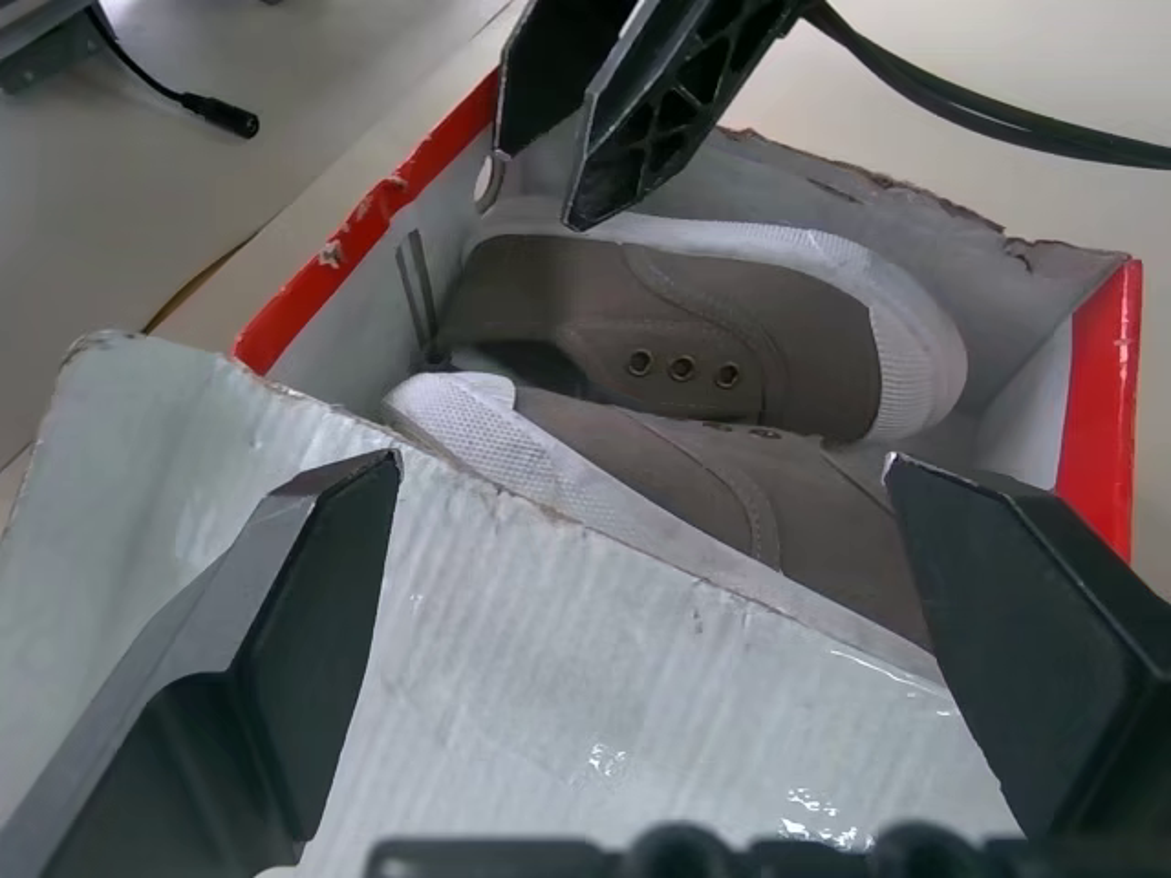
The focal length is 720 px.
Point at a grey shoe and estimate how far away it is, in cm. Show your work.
Location: (681, 319)
Opposite edges: (460, 283), (965, 356)
Span in the image = sqrt((965 - 460)^2 + (356 - 283)^2) = 510 px
Real span: about 14.4 cm
Distance from the camera = focal length * real span / span in the image = 720 * 14.4 / 510 = 20.3 cm
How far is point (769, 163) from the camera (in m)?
0.20
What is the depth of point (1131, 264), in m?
0.18
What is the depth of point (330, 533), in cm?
7.6
